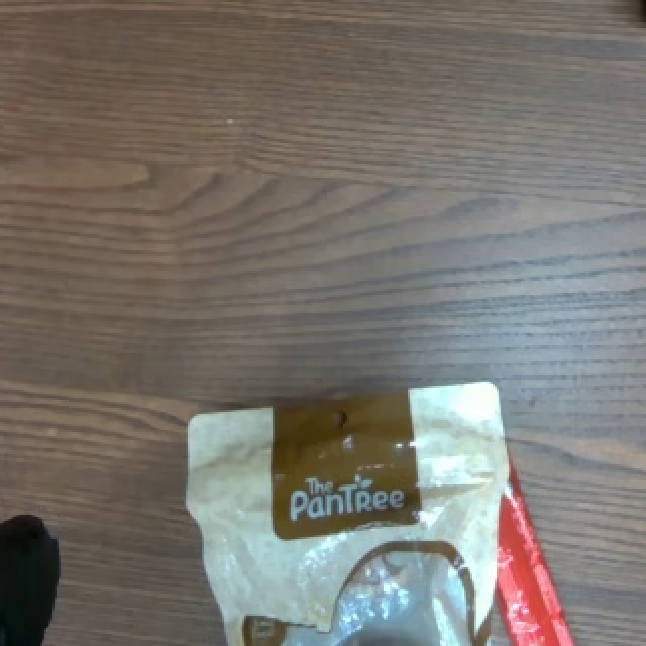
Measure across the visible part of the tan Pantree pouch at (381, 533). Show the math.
True span ≈ 14.2 cm
Endpoints: (202, 533), (495, 533)
Apparent span = 495 − 202 = 293 px
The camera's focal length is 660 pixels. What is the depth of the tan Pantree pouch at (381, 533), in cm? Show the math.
Distance from the camera = focal length × true span / apparent span = 660 × 14.2 / 293 = 32.0 cm
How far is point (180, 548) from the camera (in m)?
0.332
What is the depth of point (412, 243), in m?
0.344
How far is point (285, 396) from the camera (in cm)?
33.7
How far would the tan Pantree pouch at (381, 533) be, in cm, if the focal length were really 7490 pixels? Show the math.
Distance from the camera = focal length × true span / apparent span = 7490 × 14.2 / 293 = 363.0 cm
